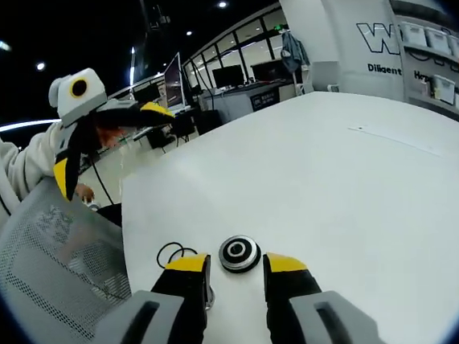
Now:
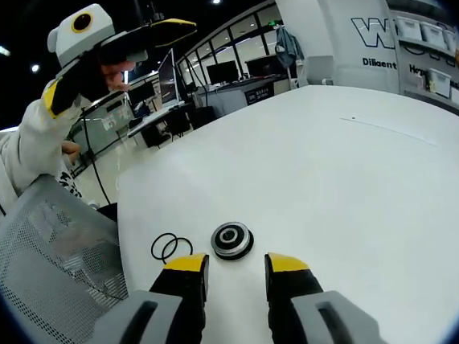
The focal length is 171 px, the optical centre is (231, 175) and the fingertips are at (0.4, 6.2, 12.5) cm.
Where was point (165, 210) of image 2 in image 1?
[170, 216]
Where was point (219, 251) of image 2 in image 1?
[226, 264]
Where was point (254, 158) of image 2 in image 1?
[261, 168]
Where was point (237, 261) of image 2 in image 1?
[244, 275]
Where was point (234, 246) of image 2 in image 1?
[241, 260]
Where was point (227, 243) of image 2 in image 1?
[234, 257]
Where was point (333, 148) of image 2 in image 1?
[339, 159]
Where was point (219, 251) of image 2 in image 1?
[227, 264]
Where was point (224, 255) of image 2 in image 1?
[231, 268]
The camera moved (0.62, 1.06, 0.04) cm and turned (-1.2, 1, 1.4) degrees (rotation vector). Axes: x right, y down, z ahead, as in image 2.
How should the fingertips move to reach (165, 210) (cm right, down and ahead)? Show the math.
Same point in image 1: (170, 216)
Lens distortion: small
With the camera's turn undone = (170, 216) rotated by (1.2, -1, -1.4) degrees = (168, 214)
Disparity in y = 214 - 210 = 4 px, too small to triangulate
Depth ~ 26.9 cm
Right of the camera ~ -11.2 cm
Down from the camera ~ 5.9 cm
From the fingertips = (right, down, depth) - fingertips = (-11.2, 5.9, 26.9) - (0.4, 6.2, 12.5) = (-11.6, -0.3, 14.4) cm
Between the fingers? no
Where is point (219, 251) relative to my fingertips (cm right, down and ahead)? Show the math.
Same point in image 1: (226, 264)
Lens distortion: small
With the camera's turn undone = (226, 264) rotated by (1.2, -1, -1.4) degrees = (225, 260)
Disparity in y = 260 - 251 = 9 px, too small to triangulate
Depth ~ 15.9 cm
Right of the camera ~ -1.2 cm
Down from the camera ~ 7.6 cm
From the fingertips = (right, down, depth) - fingertips = (-1.2, 7.6, 15.9) - (0.4, 6.2, 12.5) = (-1.6, 1.4, 3.4) cm
Between the fingers? no
